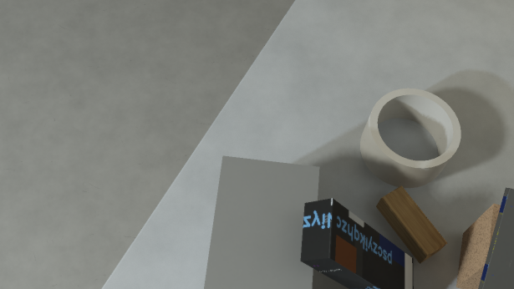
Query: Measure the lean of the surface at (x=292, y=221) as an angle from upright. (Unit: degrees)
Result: 90°.
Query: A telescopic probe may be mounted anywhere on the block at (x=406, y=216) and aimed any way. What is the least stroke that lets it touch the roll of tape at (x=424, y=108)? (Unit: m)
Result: 0.009 meters.
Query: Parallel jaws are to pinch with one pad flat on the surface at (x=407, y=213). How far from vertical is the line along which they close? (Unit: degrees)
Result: 0°.
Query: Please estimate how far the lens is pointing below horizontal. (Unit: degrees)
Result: 62°.
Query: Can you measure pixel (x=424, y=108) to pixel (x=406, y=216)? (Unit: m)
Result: 0.124 meters.
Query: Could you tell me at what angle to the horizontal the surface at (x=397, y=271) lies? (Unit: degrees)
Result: 51°.
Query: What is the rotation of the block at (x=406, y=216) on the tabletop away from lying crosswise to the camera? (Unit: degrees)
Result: 57°.
